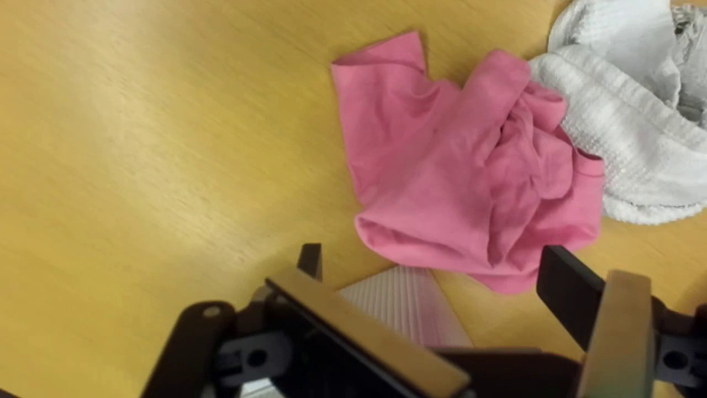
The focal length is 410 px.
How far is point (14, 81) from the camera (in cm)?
38.8
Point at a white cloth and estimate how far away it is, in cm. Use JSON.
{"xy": [624, 69], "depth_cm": 30.0}
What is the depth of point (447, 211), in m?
0.308
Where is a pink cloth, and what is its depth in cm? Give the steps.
Pixel: (477, 186)
Opposite edges: (353, 179), (572, 146)
Size in pixels = √((572 - 353)² + (179 - 146)²) = 221 px
Physical size ≈ 18.2 cm
Depth = focal length × physical size / size in pixels = 410 × 18.2 / 221 = 33.8 cm
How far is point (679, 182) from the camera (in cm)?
26.5
